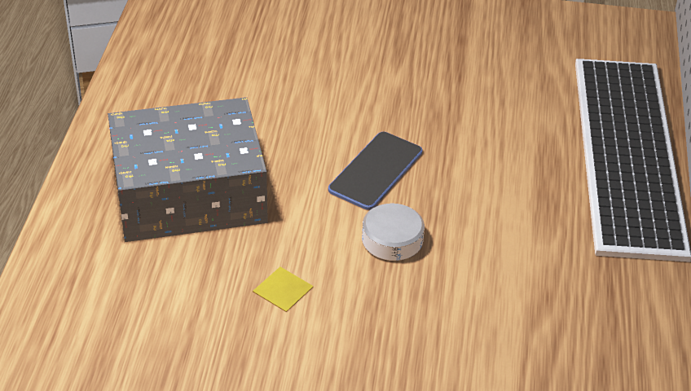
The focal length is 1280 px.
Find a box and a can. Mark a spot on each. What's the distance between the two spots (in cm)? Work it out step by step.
Box: pixel (188, 169), depth ~ 173.1 cm
Can: pixel (393, 231), depth ~ 174.6 cm
Offset across the image ~ 28.9 cm
Depth offset = 174.6 - 173.1 = 1.5 cm
Total distance = sqrt(offset across the image**2 + depth offset**2) = sqrt(28.9**2 + 1.5**2) = 28.9 cm
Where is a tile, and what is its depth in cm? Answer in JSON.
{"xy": [283, 289], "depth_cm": 170.7}
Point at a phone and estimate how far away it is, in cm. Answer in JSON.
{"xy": [375, 170], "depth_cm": 187.5}
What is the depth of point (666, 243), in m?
1.77
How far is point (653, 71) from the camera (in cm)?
205.8
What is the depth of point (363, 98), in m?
2.01
